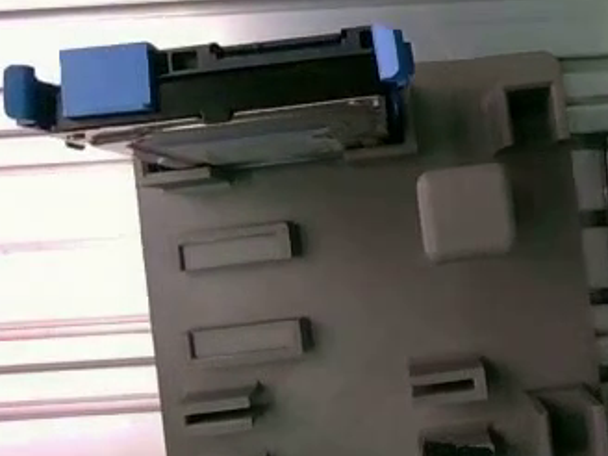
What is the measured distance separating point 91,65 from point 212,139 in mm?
54

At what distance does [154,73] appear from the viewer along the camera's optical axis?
22.4 centimetres

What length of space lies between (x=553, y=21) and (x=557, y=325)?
0.507ft

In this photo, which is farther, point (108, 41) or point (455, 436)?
point (108, 41)

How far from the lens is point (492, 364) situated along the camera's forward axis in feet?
1.175

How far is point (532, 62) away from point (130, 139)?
0.682ft

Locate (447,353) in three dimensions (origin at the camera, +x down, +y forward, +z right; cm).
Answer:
(6.2, 36.1, 7.1)

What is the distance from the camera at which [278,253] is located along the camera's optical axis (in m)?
0.361

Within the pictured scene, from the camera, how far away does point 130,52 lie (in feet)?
0.729

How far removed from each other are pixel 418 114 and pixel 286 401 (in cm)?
15.6

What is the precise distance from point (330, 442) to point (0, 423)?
0.166 metres

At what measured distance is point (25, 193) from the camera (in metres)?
0.393

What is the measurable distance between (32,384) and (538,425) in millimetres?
250

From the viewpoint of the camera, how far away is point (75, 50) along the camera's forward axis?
22.2cm

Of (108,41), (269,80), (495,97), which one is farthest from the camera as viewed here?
(108,41)

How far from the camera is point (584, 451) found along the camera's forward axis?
323 mm

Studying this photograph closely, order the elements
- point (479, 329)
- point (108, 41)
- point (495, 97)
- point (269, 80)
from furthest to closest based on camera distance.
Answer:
point (108, 41) → point (479, 329) → point (495, 97) → point (269, 80)

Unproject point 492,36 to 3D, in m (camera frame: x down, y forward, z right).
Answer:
(-0.098, 0.361, 0.096)

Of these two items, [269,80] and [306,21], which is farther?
[306,21]

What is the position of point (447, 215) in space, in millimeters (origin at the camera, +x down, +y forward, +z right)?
(-4, 224, 45)

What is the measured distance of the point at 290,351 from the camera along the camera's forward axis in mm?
360

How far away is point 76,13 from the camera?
389 millimetres

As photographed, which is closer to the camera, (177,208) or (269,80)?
(269,80)
